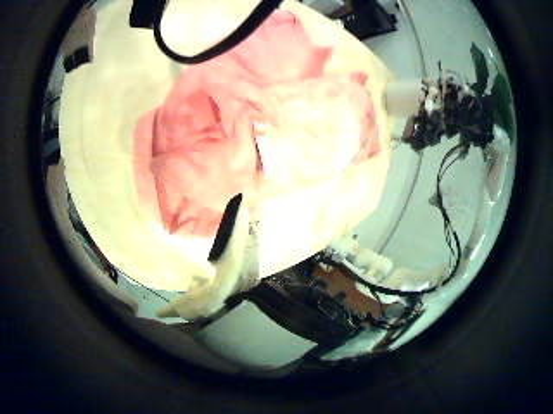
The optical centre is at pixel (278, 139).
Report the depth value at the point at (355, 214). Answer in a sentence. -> I'd estimate 46.4 centimeters.
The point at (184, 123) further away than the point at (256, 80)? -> No.
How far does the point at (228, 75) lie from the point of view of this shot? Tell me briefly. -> Close to 16.1 centimeters.
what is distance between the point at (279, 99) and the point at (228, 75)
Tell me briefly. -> Best guess: 8.2 centimeters.
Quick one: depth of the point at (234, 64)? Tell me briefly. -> Roughly 16.2 centimeters from the viewpoint.
